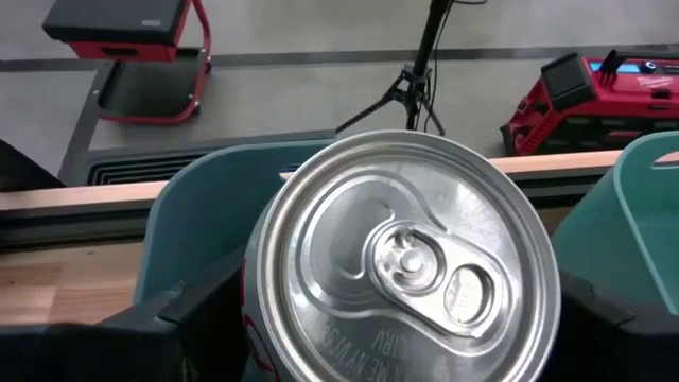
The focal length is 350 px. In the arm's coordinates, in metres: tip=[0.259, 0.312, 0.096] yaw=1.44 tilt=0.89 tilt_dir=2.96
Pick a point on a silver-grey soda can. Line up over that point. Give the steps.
Silver-grey soda can: at (401, 291)
Spot straight below the gripper: (374, 254)
Offset right in the picture ~ 0.000 m
Offset up in the picture ~ -0.022 m
Picture right, in the arm's axes = (cos(yaw), sin(yaw)) = (cos(1.44), sin(1.44)) = (0.130, 0.991)
Picture up, in the arm's axes = (-sin(yaw), cos(yaw)) = (-0.991, 0.130)
Move = offset right * picture right + offset up * picture up = 0.000 * (0.130, 0.991) + (-0.022) * (-0.991, 0.130) = (0.022, -0.003) m
Goal = tip + move = (0.259, 0.312) + (0.022, -0.003) = (0.281, 0.309) m
Length of the move = sqrt(0.022**2 + (-0.003)**2) = 0.022 m
Lined up before the move (within 0.02 m)? 0.022 >= 0.02, so no
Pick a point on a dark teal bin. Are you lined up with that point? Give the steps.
Dark teal bin: at (213, 200)
Spot straight below the gripper: (374, 254)
Offset right in the picture ~ -0.065 m
Offset up in the picture ~ 0.037 m
Picture right, in the arm's axes = (cos(yaw), sin(yaw)) = (cos(1.44), sin(1.44)) = (0.130, 0.991)
Picture up, in the arm's axes = (-sin(yaw), cos(yaw)) = (-0.991, 0.130)
Move = offset right * picture right + offset up * picture up = -0.065 * (0.130, 0.991) + 0.037 * (-0.991, 0.130) = (-0.045, -0.060) m
Goal = tip + move = (0.259, 0.312) + (-0.045, -0.060) = (0.214, 0.252) m
Length of the move = sqrt((-0.045)**2 + (-0.060)**2) = 0.075 m
Lined up (within 0.02 m)? 0.075 >= 0.02, so no
